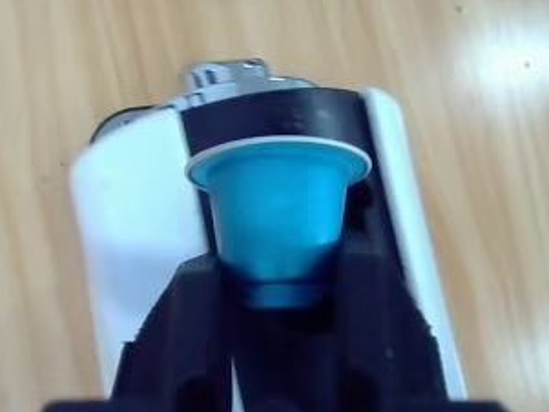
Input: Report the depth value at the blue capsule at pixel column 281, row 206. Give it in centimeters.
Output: 9.1 cm
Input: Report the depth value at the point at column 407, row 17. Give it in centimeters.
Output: 42.3 cm
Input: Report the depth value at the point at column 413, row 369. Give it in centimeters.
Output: 6.9 cm
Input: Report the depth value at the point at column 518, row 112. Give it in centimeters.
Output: 43.5 cm
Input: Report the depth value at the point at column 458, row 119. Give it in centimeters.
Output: 41.7 cm
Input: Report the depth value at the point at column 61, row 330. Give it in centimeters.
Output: 30.7 cm
